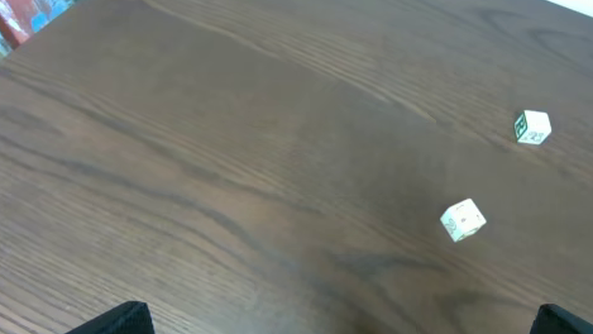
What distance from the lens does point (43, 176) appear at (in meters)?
0.453

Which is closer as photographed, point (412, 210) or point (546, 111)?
point (412, 210)

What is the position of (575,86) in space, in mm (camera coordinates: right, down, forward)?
(400, -116, 550)

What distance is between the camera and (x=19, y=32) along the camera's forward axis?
829mm

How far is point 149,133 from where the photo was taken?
1.594 ft

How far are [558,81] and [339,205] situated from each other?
382 millimetres

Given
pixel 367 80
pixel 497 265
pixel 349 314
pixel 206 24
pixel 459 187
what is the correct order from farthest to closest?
1. pixel 206 24
2. pixel 367 80
3. pixel 459 187
4. pixel 497 265
5. pixel 349 314

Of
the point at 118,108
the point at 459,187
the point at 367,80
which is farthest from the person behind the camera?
the point at 367,80

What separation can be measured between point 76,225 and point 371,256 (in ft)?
0.967

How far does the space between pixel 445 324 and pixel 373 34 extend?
1.323ft

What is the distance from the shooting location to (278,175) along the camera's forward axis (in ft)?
1.518

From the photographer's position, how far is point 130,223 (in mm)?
428

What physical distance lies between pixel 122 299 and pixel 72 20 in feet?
1.282

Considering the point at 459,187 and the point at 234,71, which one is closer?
the point at 459,187

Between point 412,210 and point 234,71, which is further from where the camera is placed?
point 234,71

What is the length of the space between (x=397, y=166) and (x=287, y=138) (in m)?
0.133

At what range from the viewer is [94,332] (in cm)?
7.9

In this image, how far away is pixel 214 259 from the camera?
410mm

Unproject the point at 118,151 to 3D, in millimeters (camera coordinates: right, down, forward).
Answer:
(-194, -17, 472)

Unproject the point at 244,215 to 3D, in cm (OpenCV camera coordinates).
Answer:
(-5.3, 5.1, 43.5)

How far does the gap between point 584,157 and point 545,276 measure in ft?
0.604

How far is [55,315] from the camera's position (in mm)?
379

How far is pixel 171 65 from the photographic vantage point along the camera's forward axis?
1.779 ft
